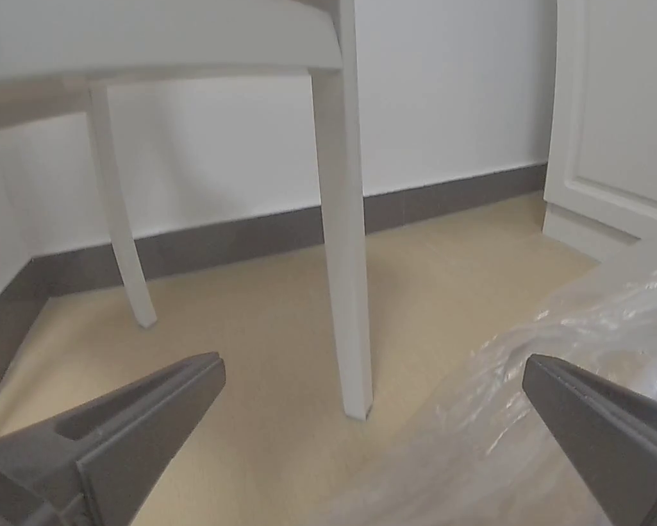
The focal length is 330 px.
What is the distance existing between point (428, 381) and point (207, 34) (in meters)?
0.410

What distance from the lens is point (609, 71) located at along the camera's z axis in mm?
382

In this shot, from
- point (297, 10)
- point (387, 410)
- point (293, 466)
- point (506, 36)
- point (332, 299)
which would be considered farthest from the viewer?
point (506, 36)

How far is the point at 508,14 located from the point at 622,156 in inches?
18.48

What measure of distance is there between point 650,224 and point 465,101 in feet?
1.582

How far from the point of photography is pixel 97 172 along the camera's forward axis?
1.306 feet

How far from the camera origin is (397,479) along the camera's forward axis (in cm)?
29.6

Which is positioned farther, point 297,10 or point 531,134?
point 531,134

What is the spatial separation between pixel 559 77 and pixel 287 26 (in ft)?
2.085

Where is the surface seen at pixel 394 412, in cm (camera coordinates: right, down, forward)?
(7.1, 17.2, 36.5)

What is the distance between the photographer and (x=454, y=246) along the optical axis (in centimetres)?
67.2

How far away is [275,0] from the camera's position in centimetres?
12.2

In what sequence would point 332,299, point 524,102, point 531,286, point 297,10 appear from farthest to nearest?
point 524,102 → point 531,286 → point 332,299 → point 297,10

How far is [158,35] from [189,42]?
13 millimetres

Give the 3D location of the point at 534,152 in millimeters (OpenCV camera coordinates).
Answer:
(602, -306, 816)

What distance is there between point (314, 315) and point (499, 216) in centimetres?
56.1

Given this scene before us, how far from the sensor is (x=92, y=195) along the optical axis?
0.537 meters

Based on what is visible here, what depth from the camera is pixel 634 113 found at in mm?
370

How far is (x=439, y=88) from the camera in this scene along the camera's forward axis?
0.638 m

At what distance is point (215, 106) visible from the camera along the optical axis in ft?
1.750

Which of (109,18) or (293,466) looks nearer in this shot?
(109,18)

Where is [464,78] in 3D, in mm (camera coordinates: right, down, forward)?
(310, -419, 642)
